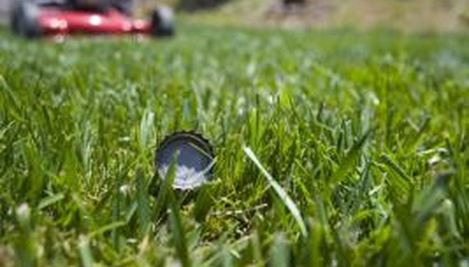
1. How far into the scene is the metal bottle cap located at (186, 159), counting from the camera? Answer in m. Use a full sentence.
From the lens, the metal bottle cap located at (186, 159) is about 0.556 m away.
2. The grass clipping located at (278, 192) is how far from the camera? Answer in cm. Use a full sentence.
In camera coordinates, the grass clipping located at (278, 192) has a depth of 50.7 cm.
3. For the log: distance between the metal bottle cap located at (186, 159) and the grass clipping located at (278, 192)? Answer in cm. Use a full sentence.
The Euclidean distance from the metal bottle cap located at (186, 159) to the grass clipping located at (278, 192) measures 6.9 cm.
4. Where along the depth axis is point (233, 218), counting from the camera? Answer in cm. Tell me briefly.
In camera coordinates, point (233, 218) has a depth of 54.4 cm.
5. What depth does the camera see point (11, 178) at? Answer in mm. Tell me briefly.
The camera sees point (11, 178) at a depth of 529 mm.
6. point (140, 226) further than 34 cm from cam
Yes
